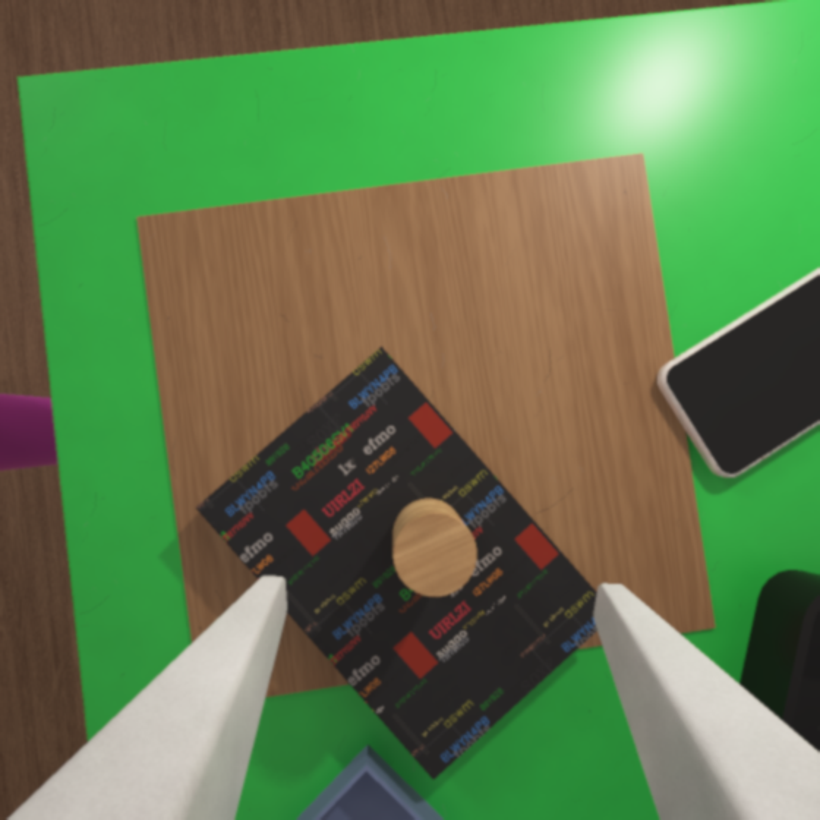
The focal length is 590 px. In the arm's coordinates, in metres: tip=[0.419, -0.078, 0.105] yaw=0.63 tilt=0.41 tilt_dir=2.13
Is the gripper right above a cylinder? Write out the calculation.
Cylinder: at (432, 548)
Spot straight below the gripper: (425, 544)
Gap right in the picture ≈ 0.002 m
Gap up in the picture ≈ -0.002 m
Picture right, in the arm's axes = (cos(yaw), sin(yaw)) = (cos(0.63), sin(0.63)) = (0.808, 0.589)
Picture up, in the arm's axes = (-sin(yaw), cos(yaw)) = (-0.589, 0.808)
Move = gap right × picture right + gap up × picture up = 0.002 × (0.808, 0.589) + (-0.002) × (-0.589, 0.808) = (0.003, 0.000) m
New position = tip + move = (0.419, -0.078) + (0.003, 0.000) = (0.422, -0.078) m
Length of the move = √(0.003² + 0.000²) = 0.003 m
Lined up (within 0.02 m)? 0.003 < 0.02, so yes
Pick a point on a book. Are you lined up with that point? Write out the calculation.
Book: at (352, 584)
Spot straight below the gripper: (425, 544)
Gap right in the picture ≈ -0.035 m
Gap up in the picture ≈ -0.031 m
Picture right, in the arm's axes = (cos(yaw), sin(yaw)) = (cos(0.63), sin(0.63)) = (0.808, 0.589)
Picture up, in the arm's axes = (-sin(yaw), cos(yaw)) = (-0.589, 0.808)
Move = gap right × picture right + gap up × picture up = -0.035 × (0.808, 0.589) + (-0.031) × (-0.589, 0.808) = (-0.010, -0.046) m
New position = tip + move = (0.419, -0.078) + (-0.010, -0.046) = (0.409, -0.124) m
Length of the move = √((-0.010)² + (-0.046)²) = 0.047 m
Lined up (within 0.02 m)? 0.047 ≥ 0.02, so no
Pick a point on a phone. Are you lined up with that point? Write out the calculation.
Phone: at (751, 381)
Spot straight below the gripper: (425, 544)
Gap right in the picture ≈ 0.185 m
Gap up in the picture ≈ 0.082 m
Picture right, in the arm's axes = (cos(yaw), sin(yaw)) = (cos(0.63), sin(0.63)) = (0.808, 0.589)
Picture up, in the arm's axes = (-sin(yaw), cos(yaw)) = (-0.589, 0.808)
Move = gap right × picture right + gap up × picture up = 0.185 × (0.808, 0.589) + 0.082 × (-0.589, 0.808) = (0.101, 0.175) m
New position = tip + move = (0.419, -0.078) + (0.101, 0.175) = (0.520, 0.097) m
Length of the move = √(0.101² + 0.175²) = 0.202 m
Lined up (within 0.02 m)? 0.202 ≥ 0.02, so no
